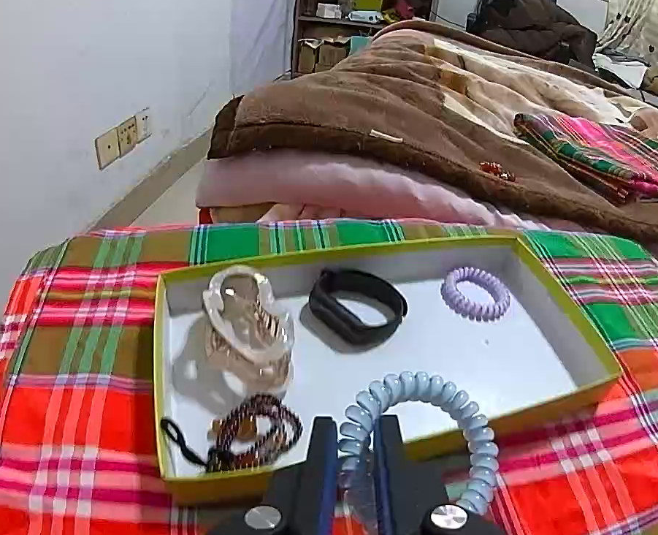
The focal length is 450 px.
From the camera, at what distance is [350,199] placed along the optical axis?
1.729ft

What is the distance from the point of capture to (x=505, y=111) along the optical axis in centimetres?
87.0

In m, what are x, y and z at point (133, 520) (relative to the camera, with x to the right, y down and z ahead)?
(-0.101, 0.123, 0.184)

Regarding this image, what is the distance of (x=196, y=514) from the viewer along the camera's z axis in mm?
193

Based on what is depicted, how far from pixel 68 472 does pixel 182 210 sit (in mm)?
1221

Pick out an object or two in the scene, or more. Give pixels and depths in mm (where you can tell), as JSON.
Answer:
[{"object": "lilac spiral hair tie", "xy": [477, 295]}, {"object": "pale blue spiral hair tie", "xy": [473, 418]}, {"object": "yellow-rimmed box", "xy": [568, 316], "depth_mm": 295}, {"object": "black wristband", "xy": [358, 306], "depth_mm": 318}, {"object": "brown bead bracelet", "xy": [258, 429]}]

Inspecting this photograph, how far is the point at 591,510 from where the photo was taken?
19.9 cm

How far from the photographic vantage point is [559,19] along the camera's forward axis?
1.909 meters

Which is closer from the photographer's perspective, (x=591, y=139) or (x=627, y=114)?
(x=591, y=139)

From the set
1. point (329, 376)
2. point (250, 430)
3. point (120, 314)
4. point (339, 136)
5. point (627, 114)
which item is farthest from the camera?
point (627, 114)

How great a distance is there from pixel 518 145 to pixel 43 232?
1033mm

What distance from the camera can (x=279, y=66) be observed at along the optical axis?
2.138 m

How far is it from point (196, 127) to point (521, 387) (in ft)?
5.016

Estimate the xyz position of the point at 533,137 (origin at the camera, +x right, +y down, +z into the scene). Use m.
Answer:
(0.373, -0.250, 0.749)

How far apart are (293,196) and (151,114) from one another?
3.136 ft

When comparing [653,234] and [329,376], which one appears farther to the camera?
[653,234]

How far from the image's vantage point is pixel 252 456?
0.215m

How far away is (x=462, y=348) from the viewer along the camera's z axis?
0.960 feet
